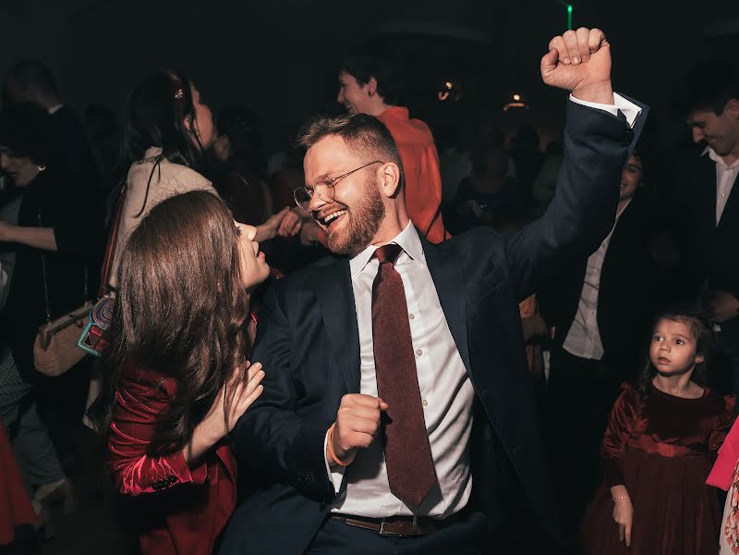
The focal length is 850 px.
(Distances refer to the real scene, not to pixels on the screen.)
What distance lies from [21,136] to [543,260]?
2453mm

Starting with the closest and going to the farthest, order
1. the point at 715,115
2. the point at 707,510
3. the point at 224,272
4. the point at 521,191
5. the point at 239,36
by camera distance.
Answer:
1. the point at 224,272
2. the point at 707,510
3. the point at 715,115
4. the point at 521,191
5. the point at 239,36

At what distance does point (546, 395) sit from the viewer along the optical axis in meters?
3.94

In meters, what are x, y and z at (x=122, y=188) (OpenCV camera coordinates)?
(-0.89, -0.32, 3.05)

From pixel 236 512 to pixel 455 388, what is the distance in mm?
605

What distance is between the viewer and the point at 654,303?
10.9 feet

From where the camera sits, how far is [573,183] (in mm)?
1715

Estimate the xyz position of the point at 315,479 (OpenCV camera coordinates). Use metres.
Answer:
(-0.11, 0.42, 1.76)

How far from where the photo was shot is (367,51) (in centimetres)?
331

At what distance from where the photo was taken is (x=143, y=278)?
1.96 meters

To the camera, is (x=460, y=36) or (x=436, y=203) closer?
(x=436, y=203)

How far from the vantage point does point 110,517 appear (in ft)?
12.2

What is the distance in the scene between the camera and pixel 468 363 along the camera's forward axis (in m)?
1.86

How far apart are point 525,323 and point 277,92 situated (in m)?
5.40

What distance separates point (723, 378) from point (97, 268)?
263 centimetres

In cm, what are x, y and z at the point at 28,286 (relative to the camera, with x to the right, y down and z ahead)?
(-139, 4, 344)

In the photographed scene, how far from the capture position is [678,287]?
3496 millimetres

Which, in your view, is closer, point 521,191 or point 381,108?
point 381,108

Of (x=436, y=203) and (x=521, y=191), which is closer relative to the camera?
(x=436, y=203)

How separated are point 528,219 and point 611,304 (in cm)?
96

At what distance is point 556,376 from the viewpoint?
137 inches

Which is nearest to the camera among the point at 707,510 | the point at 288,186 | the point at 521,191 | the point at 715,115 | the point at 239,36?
the point at 707,510

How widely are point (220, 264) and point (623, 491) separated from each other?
1509 mm
